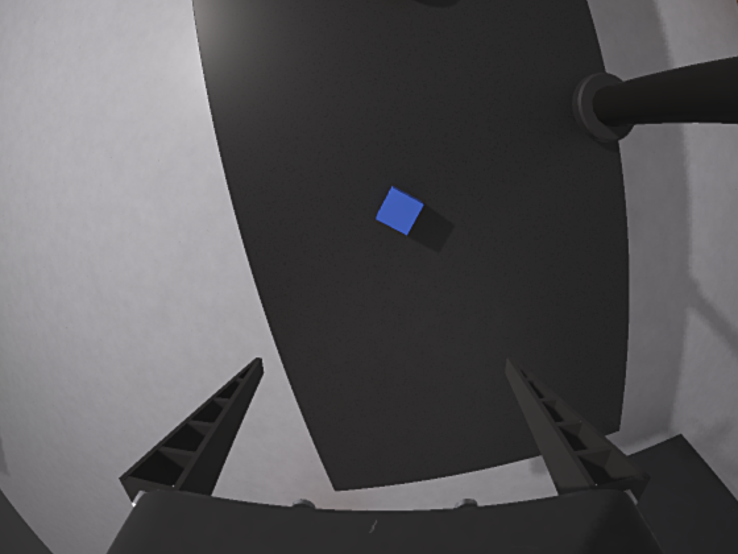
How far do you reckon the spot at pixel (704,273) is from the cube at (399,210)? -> ~5.6 ft
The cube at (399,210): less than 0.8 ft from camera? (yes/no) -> no
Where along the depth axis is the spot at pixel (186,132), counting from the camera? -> ~4.2 ft
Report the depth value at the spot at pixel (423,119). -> ~1.4 ft
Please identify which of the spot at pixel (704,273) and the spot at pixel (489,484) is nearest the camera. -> the spot at pixel (704,273)
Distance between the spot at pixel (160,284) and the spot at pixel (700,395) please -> ~8.8 ft
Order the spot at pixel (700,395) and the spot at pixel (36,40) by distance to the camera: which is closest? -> the spot at pixel (36,40)
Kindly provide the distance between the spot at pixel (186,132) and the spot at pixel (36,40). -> ~3.7 ft
